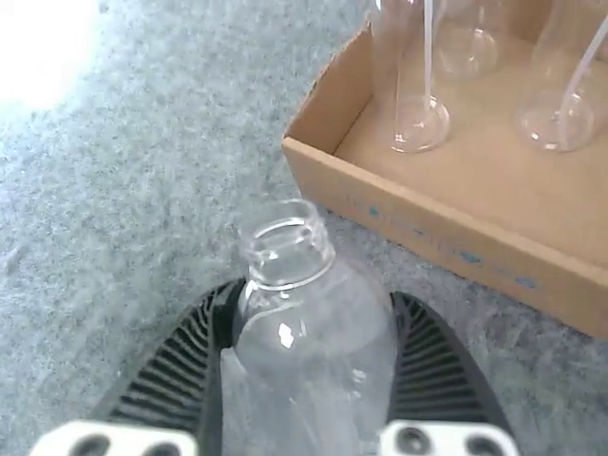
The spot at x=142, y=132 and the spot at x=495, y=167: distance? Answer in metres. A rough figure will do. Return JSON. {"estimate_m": 0.24}
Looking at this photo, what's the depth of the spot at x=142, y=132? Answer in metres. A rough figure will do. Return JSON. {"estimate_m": 0.31}
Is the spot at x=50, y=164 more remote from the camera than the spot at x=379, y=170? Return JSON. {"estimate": true}
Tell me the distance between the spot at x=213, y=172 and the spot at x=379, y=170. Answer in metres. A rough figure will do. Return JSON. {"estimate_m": 0.11}
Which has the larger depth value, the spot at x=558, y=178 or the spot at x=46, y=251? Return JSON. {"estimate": "spot at x=46, y=251"}
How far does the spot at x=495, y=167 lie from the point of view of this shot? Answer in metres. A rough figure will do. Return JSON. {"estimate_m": 0.25}
